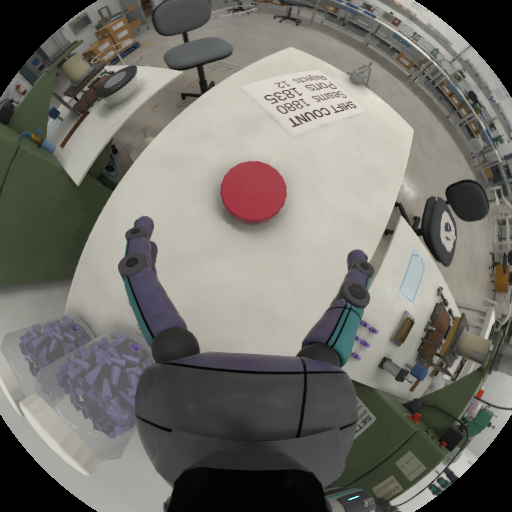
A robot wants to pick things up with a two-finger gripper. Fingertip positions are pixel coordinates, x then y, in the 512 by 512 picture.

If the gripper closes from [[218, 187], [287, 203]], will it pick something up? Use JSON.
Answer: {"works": true}

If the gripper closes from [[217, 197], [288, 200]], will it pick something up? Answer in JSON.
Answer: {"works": true}

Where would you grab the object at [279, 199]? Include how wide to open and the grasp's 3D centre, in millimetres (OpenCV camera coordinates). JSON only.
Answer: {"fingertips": [[218, 189], [288, 201]], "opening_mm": 90, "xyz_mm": [-3, -77, 219]}

